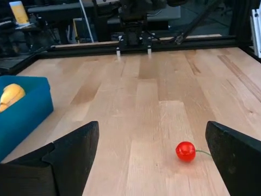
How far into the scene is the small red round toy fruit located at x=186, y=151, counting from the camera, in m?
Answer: Roughly 0.221 metres.
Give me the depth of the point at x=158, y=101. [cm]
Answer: Roughly 35.2 centimetres.
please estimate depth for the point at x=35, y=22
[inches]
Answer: Roughly 73.3 inches.
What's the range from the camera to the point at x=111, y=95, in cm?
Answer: Roughly 39.4 centimetres.
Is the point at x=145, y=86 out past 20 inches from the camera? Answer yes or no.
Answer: No.
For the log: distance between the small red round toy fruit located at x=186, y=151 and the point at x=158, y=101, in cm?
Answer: Roughly 14.5 centimetres.
